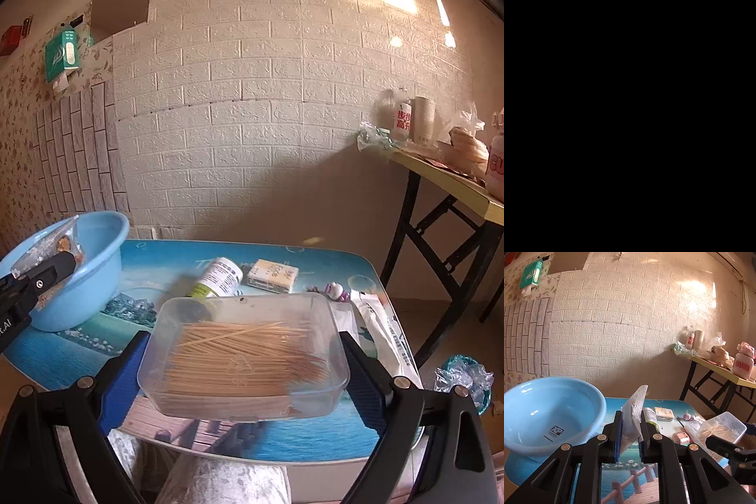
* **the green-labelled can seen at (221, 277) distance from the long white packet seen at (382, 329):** 20.4 cm
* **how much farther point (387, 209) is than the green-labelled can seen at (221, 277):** 48.9 cm
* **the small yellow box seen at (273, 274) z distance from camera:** 33.1 cm
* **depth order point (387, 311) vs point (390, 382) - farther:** point (387, 311)
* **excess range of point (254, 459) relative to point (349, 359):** 4.8 cm
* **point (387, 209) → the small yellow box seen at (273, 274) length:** 67.6 cm
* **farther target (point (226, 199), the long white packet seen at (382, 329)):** point (226, 199)
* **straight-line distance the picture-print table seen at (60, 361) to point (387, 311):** 44.2 cm
